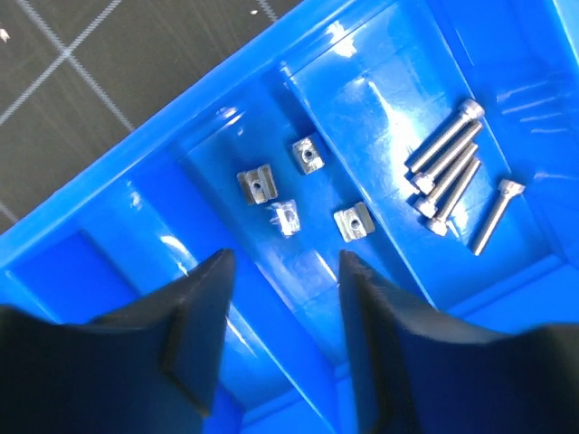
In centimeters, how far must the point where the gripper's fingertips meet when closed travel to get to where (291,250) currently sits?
7.4

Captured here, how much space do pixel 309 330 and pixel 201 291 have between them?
0.156 m

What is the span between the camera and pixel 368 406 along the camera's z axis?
0.098 meters

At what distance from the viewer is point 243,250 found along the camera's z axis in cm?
22.5

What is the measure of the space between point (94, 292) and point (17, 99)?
0.404 feet

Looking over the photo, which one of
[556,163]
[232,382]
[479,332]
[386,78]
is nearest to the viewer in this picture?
[479,332]

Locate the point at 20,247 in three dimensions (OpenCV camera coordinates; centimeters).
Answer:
(-10.8, 1.2, 14.0)

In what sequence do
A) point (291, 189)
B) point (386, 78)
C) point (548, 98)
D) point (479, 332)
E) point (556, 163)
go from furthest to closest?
point (291, 189) → point (386, 78) → point (556, 163) → point (548, 98) → point (479, 332)

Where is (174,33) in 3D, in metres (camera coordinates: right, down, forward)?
(-0.065, -0.101, 0.194)

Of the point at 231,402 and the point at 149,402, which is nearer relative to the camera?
the point at 149,402

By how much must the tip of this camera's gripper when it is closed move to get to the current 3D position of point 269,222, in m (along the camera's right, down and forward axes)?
(-0.011, -0.014, 0.069)

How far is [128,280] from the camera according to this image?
9.18 inches

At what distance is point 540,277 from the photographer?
0.695 ft

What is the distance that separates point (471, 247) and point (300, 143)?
12.4 cm

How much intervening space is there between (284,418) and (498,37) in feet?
0.823

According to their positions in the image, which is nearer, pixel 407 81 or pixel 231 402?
pixel 407 81

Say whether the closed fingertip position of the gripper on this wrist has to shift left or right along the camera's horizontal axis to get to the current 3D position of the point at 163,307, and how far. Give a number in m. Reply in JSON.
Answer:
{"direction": "left", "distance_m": 0.027}

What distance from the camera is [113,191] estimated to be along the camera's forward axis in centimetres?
14.7

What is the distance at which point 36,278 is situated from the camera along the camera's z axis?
18.0 cm

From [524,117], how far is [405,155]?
0.059m

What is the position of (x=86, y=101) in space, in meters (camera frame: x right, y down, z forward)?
(-0.121, -0.068, 0.207)

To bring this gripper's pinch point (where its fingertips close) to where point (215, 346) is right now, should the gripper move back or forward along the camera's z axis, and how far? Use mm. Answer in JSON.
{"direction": "back", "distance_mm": 28}

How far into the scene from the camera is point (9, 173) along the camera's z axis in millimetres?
222

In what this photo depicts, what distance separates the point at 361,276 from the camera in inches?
4.37

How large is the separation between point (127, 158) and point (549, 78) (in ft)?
0.543

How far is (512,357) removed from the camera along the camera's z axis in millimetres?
41
